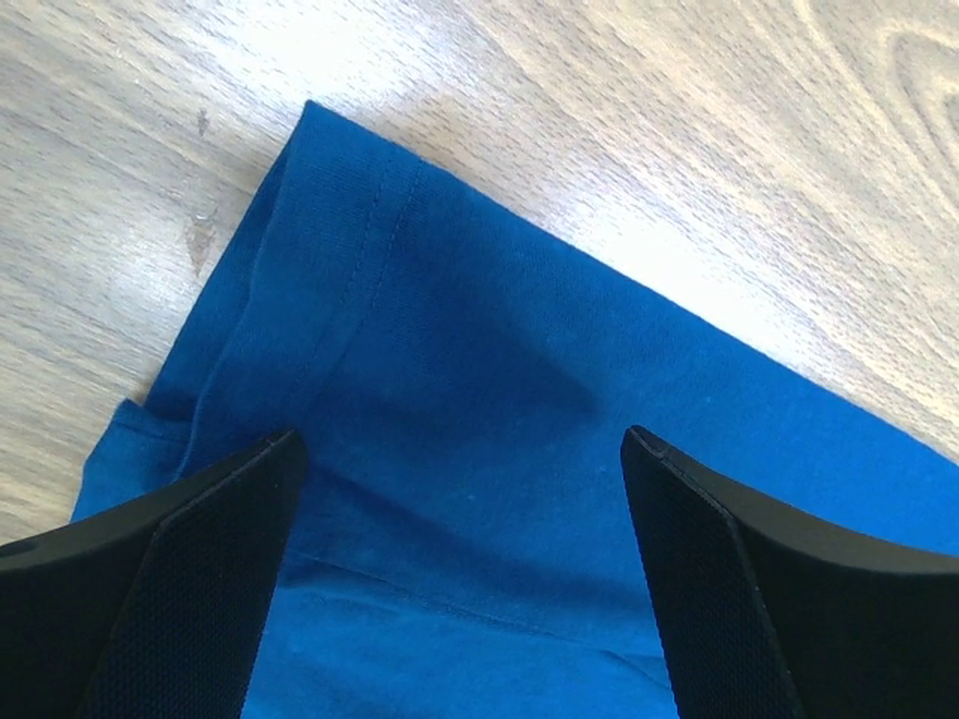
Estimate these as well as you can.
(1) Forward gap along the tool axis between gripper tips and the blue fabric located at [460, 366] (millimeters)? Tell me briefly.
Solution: That'd be 17 mm.
